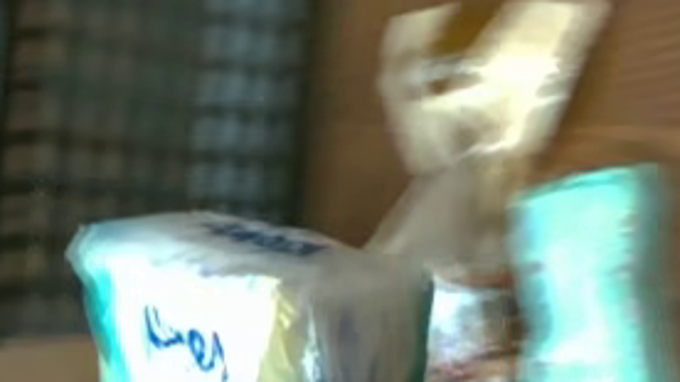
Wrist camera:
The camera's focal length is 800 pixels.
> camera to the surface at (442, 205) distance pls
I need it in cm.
43.0
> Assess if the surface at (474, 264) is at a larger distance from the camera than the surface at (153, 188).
No
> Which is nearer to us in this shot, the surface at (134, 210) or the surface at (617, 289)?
surface at (617, 289)
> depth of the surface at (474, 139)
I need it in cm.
41.7
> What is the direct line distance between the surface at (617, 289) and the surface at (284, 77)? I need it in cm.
38.5
